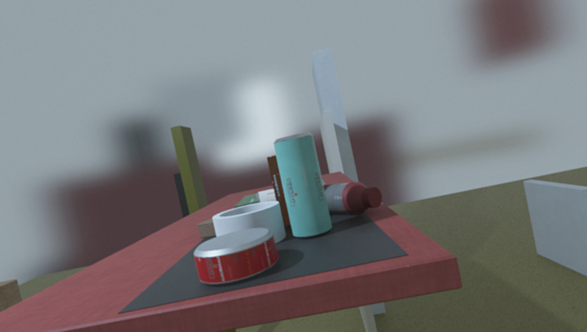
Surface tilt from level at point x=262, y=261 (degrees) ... 90
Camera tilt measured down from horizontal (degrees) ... 2
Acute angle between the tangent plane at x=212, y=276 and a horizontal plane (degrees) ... 90
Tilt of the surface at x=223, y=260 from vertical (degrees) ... 0
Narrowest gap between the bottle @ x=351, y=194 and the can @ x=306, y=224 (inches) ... 2
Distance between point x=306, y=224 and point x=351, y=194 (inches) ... 4
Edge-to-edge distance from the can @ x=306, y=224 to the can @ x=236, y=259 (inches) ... 2
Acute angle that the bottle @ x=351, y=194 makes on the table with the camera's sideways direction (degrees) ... 53
